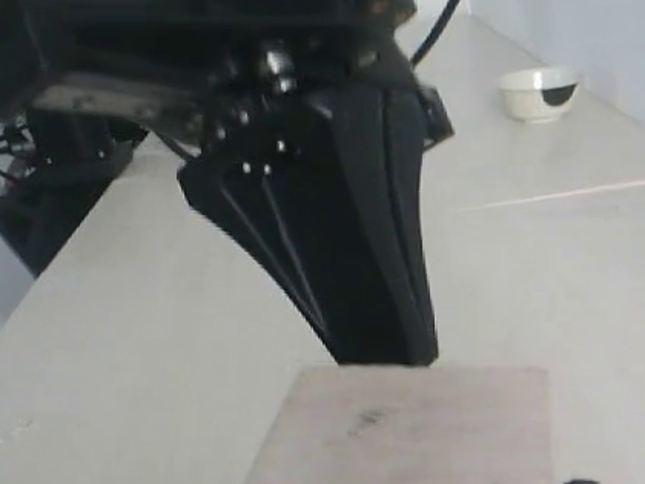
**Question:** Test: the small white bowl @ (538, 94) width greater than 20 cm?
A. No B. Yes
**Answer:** A.

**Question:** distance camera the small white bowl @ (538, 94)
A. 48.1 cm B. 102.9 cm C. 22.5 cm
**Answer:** B.

